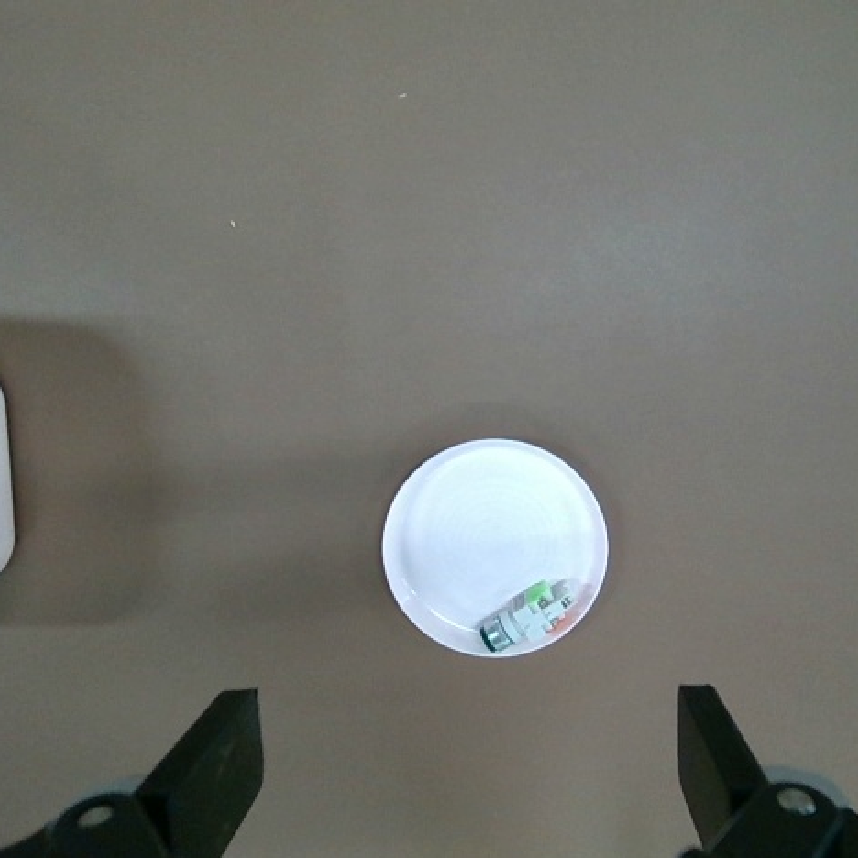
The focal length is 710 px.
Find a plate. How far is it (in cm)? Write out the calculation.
Pixel: (475, 523)
Edges: (382, 548), (607, 548)
Apparent size = 607 - 382 = 225 px
Real size ~ 18.5 cm
Distance from the camera = focal length * real size / apparent size = 710 * 18.5 / 225 = 58.4 cm
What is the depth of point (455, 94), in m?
0.550
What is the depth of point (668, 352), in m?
0.577
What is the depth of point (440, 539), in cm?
59.4
